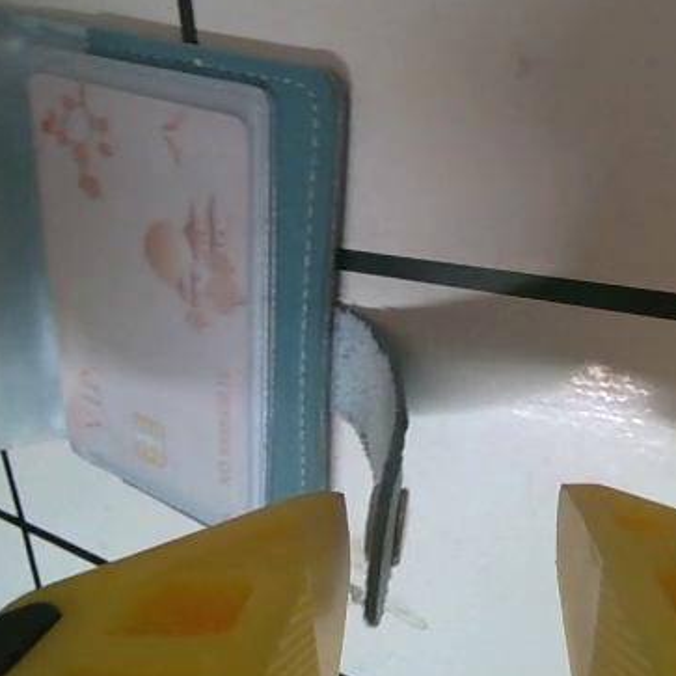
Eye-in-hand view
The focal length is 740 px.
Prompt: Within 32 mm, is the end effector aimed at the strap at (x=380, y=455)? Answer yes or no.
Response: yes

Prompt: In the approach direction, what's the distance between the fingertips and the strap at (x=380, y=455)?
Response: Something like 33 mm.

